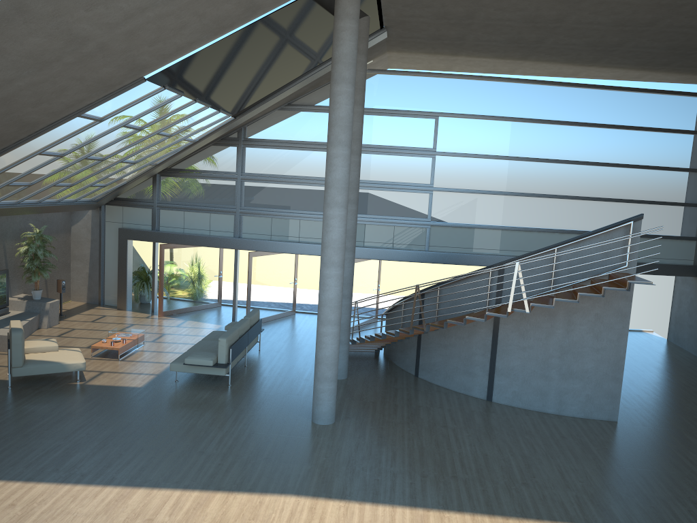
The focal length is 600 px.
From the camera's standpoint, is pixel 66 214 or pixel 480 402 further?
pixel 66 214

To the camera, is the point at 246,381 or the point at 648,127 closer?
the point at 246,381

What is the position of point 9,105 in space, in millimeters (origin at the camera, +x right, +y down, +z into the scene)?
(-4512, -2081, 8042)

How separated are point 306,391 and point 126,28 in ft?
22.1

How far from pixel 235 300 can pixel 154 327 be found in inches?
86.2

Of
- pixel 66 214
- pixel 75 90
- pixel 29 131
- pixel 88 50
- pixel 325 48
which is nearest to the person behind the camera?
pixel 88 50

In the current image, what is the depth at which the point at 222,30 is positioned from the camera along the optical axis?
8822mm

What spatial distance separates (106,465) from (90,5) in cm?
560

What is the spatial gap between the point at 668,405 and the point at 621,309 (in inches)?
108

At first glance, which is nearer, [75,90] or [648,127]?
[75,90]

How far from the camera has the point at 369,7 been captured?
10665 mm

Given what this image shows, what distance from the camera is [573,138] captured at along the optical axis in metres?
15.4

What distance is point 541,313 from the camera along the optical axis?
10.6 metres

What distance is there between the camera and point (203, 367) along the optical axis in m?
11.1

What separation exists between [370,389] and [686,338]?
9.87 metres

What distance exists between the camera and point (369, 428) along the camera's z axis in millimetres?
9602

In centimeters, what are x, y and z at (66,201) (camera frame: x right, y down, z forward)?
(-685, -146, 1465)

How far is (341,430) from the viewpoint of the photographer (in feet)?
31.0

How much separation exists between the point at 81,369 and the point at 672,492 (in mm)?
9602

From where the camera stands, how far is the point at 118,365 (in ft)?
39.3

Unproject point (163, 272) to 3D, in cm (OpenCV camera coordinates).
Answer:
(-496, 28, 1613)

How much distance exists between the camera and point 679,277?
16.8 metres

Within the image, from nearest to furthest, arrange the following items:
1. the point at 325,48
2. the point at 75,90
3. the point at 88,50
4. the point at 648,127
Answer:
the point at 88,50, the point at 75,90, the point at 325,48, the point at 648,127
